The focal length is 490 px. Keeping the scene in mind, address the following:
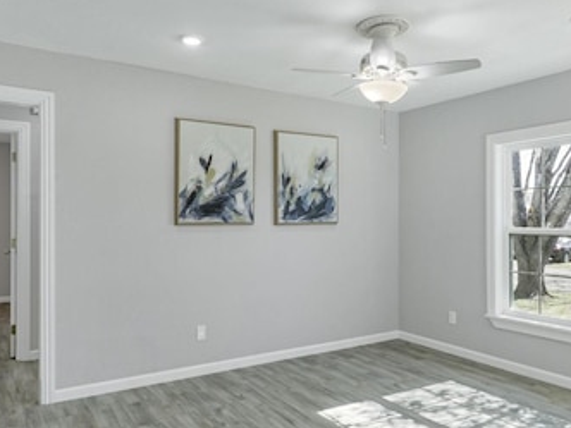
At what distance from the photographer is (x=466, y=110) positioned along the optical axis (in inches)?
182

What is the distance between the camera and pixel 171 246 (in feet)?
13.2

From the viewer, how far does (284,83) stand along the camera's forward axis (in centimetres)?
431

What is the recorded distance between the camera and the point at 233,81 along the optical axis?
14.0 ft

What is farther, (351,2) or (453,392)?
(453,392)

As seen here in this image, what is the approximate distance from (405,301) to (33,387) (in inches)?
140

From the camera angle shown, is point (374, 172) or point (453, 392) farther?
point (374, 172)

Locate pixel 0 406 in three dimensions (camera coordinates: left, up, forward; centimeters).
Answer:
(199, -135, 351)

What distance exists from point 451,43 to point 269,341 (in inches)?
114

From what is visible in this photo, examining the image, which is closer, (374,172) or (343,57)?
(343,57)

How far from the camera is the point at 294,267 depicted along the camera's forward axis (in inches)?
183

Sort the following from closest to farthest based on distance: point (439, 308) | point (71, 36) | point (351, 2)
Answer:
1. point (351, 2)
2. point (71, 36)
3. point (439, 308)

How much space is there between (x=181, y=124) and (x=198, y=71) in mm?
451

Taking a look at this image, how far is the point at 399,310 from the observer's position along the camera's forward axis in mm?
5343

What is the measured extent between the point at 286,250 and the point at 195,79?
1.71 m

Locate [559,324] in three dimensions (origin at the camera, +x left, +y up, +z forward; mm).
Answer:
(-2232, -891, 3953)

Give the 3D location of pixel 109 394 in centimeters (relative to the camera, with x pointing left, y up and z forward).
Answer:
(131, -134, 371)

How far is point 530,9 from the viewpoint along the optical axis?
274cm

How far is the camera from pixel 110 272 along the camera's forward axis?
12.3ft

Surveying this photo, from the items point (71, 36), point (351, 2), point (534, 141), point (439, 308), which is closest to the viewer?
point (351, 2)

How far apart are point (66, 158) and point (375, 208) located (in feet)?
9.93

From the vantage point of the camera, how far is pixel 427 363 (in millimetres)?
4449

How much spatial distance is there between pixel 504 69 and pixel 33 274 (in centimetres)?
451
